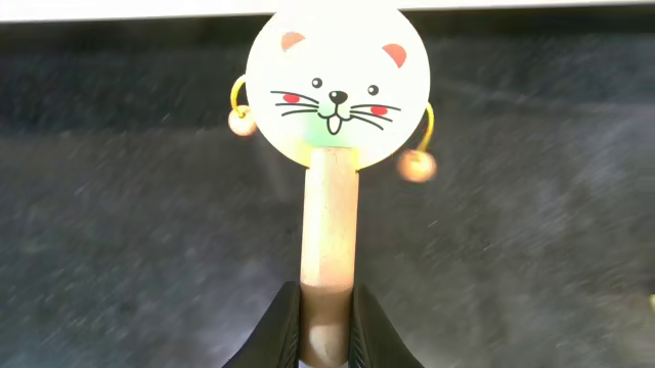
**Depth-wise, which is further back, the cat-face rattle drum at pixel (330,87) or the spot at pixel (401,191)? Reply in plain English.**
Of the cat-face rattle drum at pixel (330,87) and the spot at pixel (401,191), the camera is farther from the spot at pixel (401,191).

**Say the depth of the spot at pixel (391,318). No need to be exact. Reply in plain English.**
The depth at the spot at pixel (391,318) is 9 inches.

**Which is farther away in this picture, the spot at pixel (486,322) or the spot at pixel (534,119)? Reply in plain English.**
When the spot at pixel (486,322) and the spot at pixel (534,119) are compared by camera distance, the farther is the spot at pixel (534,119).

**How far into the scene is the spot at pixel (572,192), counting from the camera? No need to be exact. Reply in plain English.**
The spot at pixel (572,192) is at a depth of 10 inches.

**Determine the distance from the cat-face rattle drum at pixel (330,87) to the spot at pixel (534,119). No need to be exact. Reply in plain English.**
Straight-line distance, the cat-face rattle drum at pixel (330,87) to the spot at pixel (534,119): 9 inches.

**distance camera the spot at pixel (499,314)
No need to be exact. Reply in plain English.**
As far as I can tell, the spot at pixel (499,314) is 9 inches from the camera.

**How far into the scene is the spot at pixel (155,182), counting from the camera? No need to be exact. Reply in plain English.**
The camera is separated from the spot at pixel (155,182) by 10 inches.

